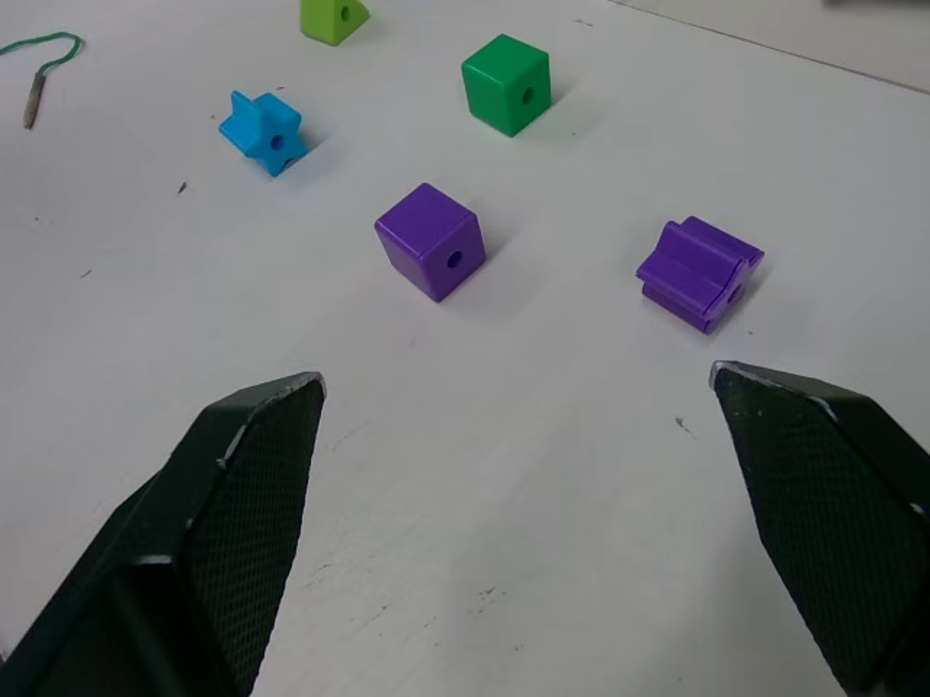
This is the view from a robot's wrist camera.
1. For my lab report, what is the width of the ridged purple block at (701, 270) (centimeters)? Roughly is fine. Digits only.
3
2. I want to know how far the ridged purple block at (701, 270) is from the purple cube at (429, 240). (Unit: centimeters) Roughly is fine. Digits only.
9
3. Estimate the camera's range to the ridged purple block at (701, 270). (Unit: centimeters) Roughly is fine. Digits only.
18
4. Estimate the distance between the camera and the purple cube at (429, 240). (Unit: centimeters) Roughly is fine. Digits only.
20
